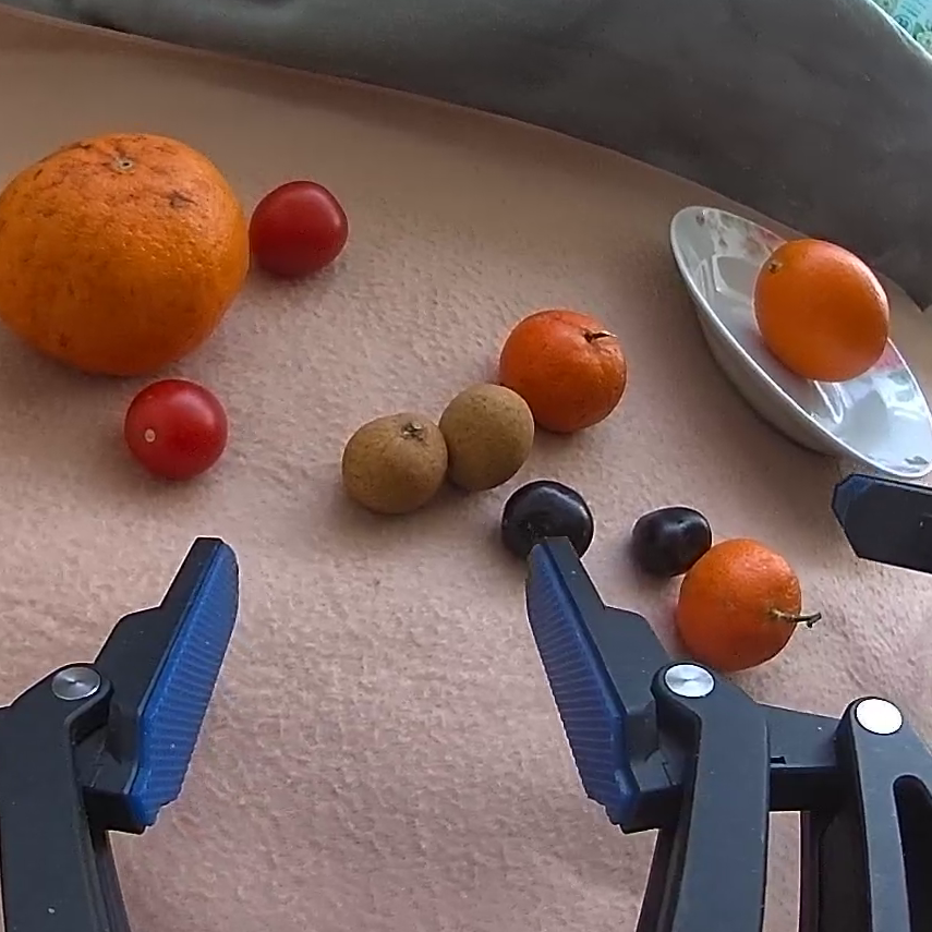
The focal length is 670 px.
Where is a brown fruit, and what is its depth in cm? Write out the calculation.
Pixel: (489, 424)
Edge pixels: (478, 384), (498, 485)
Apparent span = √((498 - 478)² + (485 - 384)²) = 103 px
Real span ≈ 2.8 cm
Depth = focal length × real span / apparent span = 670 × 2.8 / 103 = 18.2 cm
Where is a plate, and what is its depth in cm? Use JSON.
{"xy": [876, 419], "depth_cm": 27.3}
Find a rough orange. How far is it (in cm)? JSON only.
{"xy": [113, 252], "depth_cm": 14.2}
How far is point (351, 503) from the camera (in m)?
0.169
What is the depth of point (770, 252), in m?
0.331
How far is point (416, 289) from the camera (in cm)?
23.7
